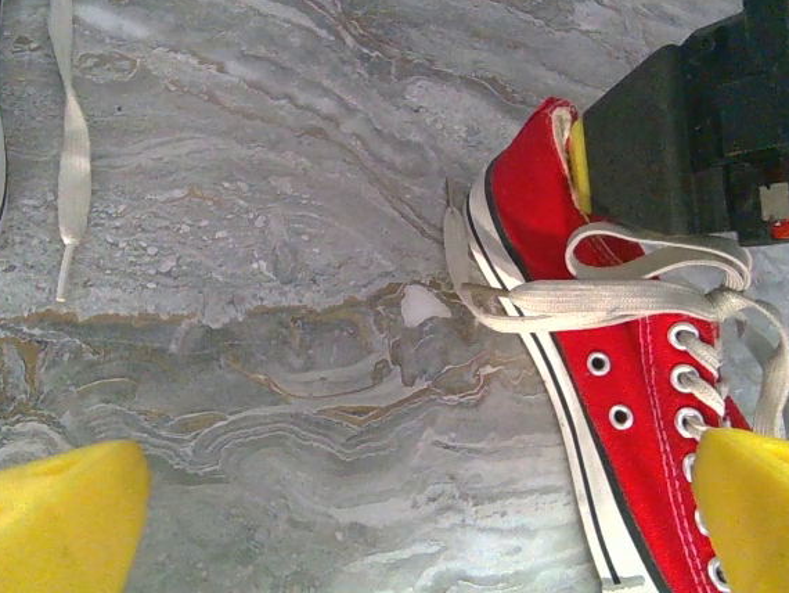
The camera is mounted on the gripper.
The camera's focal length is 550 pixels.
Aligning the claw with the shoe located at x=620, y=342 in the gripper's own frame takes 0.07 metres to the right and 0.03 metres down.
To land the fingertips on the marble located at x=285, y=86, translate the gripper 0.06 metres to the left, 0.04 metres up and 0.19 metres forward.
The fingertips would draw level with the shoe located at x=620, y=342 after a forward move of 0.09 metres.
